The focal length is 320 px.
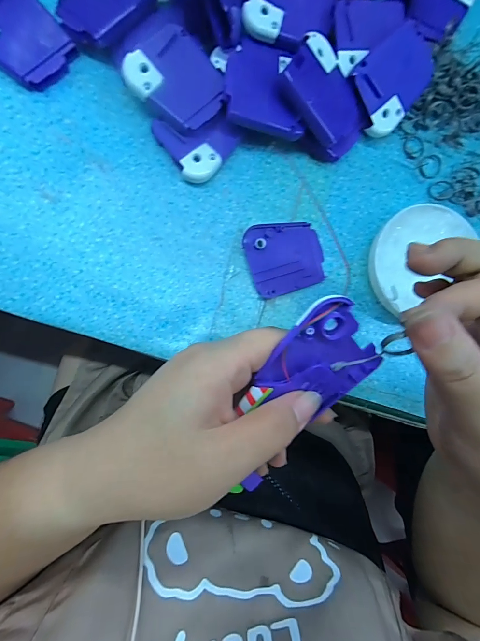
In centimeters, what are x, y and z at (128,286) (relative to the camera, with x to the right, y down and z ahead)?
(-8.0, -2.4, 22.6)

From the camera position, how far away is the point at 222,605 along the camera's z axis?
183 millimetres

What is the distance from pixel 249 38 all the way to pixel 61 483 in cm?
30.2

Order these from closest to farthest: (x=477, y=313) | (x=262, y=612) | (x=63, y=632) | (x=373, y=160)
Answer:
(x=477, y=313)
(x=63, y=632)
(x=262, y=612)
(x=373, y=160)

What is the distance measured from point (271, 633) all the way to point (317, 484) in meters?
0.158

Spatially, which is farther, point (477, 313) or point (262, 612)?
point (262, 612)

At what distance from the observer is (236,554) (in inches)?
8.20

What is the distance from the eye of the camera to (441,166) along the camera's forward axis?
10.39 inches

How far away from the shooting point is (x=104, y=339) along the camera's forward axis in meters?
0.223

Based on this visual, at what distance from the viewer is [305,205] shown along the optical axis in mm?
247

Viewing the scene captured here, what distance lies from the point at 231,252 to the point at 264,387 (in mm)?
119

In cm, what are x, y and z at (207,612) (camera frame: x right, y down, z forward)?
(-1.9, 16.6, 17.9)

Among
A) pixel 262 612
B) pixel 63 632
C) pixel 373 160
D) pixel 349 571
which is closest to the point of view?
pixel 63 632

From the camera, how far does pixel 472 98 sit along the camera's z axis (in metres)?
0.253

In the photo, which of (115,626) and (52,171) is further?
(52,171)

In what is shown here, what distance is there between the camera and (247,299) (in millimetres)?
238

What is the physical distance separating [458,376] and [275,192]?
0.592 feet

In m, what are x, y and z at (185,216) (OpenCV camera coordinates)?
(-0.040, -0.077, 0.233)

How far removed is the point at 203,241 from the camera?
0.772ft

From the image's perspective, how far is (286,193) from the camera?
0.244 meters

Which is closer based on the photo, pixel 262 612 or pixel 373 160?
pixel 262 612

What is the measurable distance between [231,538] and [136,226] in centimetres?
22.8
